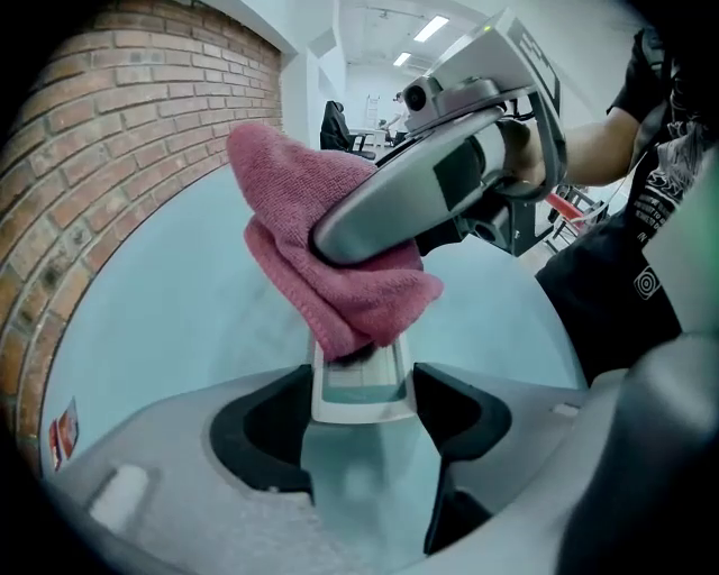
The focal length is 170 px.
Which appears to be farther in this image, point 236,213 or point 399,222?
point 236,213

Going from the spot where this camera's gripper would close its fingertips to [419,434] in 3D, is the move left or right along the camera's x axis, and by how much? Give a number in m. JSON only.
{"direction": "right", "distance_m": 0.025}

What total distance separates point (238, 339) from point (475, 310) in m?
0.20

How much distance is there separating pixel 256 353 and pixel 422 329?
0.407ft

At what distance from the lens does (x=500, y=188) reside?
98 mm

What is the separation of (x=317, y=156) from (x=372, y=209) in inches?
1.75

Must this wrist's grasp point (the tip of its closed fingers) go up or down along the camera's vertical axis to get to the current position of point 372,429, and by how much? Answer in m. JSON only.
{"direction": "down", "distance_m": 0.032}

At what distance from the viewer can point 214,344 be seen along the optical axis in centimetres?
10.1

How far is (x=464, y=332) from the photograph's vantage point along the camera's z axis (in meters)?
0.13

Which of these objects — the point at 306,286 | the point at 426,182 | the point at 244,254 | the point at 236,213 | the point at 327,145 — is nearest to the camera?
the point at 426,182

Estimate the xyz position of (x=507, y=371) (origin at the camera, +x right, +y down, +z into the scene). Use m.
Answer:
(0.116, 0.072, 0.106)

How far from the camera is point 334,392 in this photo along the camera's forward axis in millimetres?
63

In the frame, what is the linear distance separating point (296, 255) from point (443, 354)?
12.0 cm

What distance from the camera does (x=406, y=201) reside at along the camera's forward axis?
0.07 m

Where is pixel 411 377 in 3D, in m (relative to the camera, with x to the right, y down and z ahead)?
(0.020, 0.042, 0.068)

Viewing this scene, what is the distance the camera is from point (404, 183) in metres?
0.07

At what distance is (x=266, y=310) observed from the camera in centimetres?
12.5

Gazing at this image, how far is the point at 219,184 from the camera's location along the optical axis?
1.063 ft

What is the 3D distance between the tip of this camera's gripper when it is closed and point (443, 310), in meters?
0.07

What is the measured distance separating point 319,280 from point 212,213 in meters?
0.29

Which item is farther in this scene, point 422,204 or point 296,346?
point 296,346

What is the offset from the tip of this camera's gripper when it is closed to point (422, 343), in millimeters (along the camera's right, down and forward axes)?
(35, -8, 9)

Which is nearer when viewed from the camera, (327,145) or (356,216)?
(356,216)

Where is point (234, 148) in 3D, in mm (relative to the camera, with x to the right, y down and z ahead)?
(-72, -74, 65)

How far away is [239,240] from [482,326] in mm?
278

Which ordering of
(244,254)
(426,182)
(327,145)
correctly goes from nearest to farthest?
(426,182) < (244,254) < (327,145)

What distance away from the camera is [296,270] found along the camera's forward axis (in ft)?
0.30
